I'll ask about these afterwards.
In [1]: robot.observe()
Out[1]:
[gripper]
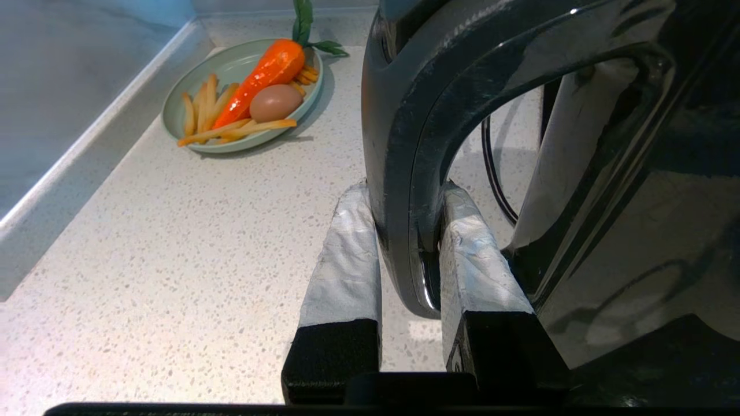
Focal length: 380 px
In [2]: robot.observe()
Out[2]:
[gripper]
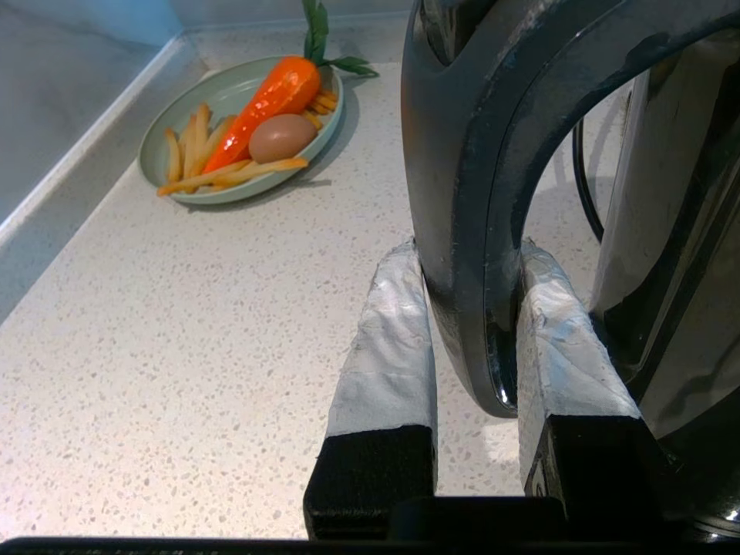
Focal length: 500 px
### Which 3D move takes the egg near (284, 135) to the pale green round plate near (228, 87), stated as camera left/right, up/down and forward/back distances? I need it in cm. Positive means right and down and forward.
(-8.6, -8.2, 10.1)

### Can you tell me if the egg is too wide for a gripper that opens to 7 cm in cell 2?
no

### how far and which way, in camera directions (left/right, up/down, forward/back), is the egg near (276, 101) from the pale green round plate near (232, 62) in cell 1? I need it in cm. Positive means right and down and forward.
(8.3, 8.3, -9.8)

